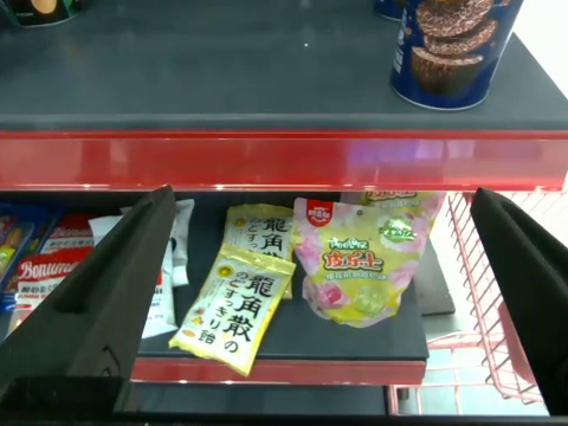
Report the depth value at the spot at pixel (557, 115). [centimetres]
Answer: 24.2 centimetres
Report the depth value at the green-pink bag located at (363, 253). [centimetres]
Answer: 50.9 centimetres
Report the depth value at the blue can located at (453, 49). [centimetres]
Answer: 21.6 centimetres
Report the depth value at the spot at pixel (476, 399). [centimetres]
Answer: 92.3 centimetres
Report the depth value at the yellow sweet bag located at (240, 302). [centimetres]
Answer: 60.8 centimetres
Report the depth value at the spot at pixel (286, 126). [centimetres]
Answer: 24.1 centimetres
